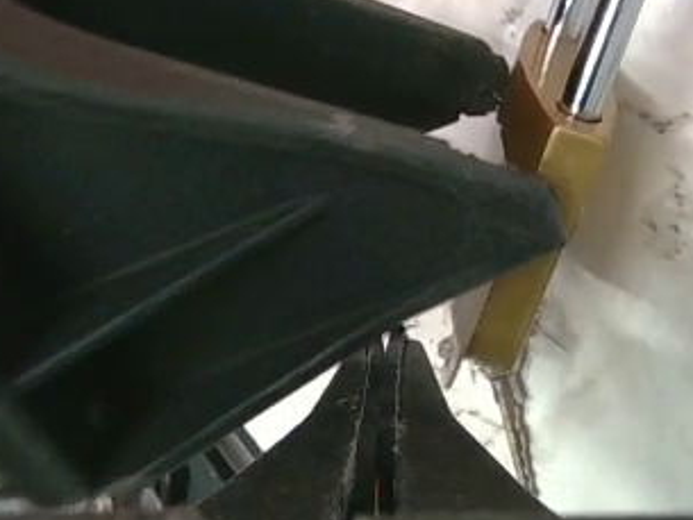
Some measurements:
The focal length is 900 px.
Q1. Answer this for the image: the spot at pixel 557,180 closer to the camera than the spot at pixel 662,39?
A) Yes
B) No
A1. A) Yes

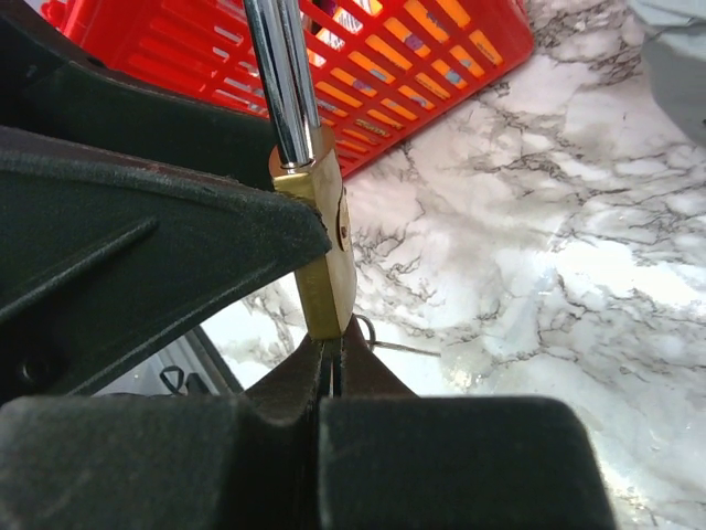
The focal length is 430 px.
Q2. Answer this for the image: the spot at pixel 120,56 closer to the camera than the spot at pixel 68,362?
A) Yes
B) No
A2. B) No

